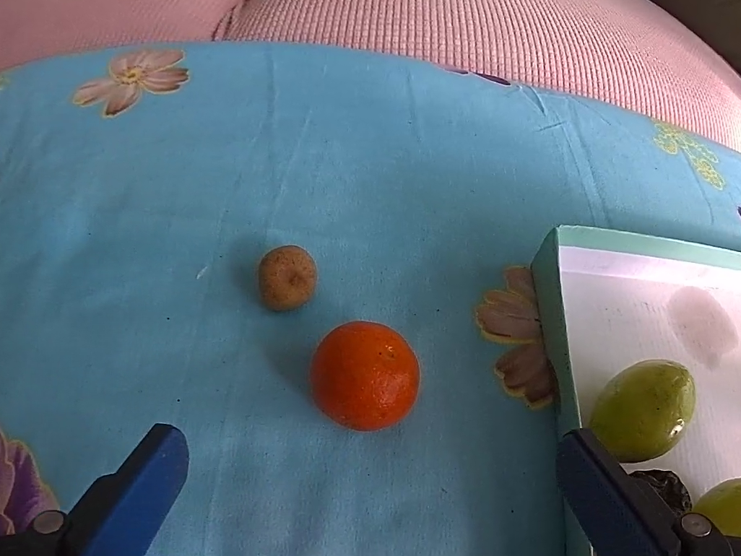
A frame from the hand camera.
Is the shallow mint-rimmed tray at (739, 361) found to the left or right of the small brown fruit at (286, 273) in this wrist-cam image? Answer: right
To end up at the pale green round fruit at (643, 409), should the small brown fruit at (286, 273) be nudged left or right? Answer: right
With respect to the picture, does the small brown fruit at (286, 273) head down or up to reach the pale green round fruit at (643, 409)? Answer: down
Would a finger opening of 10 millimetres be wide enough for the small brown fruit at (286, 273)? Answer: no
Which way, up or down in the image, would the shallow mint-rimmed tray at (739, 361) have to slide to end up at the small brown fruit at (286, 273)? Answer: up
